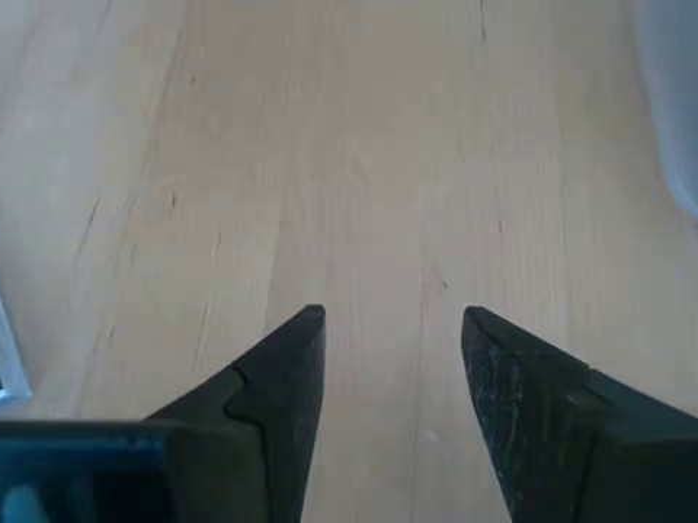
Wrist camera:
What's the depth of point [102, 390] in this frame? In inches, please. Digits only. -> 5.0
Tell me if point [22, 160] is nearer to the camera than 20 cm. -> Yes.
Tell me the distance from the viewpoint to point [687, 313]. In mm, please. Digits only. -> 148
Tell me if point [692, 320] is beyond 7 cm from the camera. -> Yes.
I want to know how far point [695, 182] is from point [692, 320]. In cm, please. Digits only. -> 4.9
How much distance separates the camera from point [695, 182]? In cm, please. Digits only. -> 16.0
